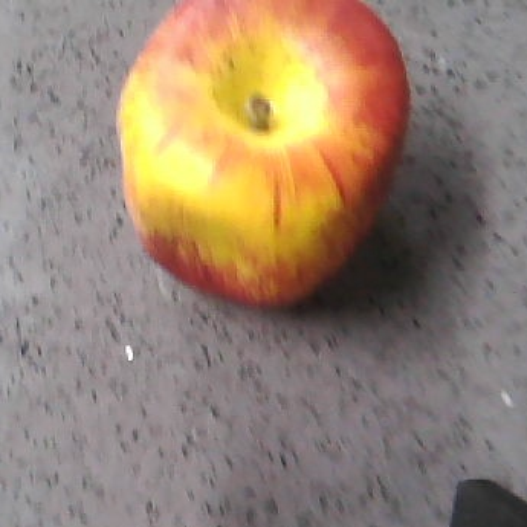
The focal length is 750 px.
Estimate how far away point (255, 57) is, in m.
0.159
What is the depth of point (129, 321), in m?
0.221
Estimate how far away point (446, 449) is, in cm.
20.2
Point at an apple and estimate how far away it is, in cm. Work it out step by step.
Position in the image: (268, 145)
Edge pixels: (121, 153), (399, 153)
Apparent span = 399 − 121 = 278 px
True span ≈ 6.0 cm
Depth = focal length × true span ÷ apparent span = 750 × 6.0 ÷ 278 = 16.2 cm
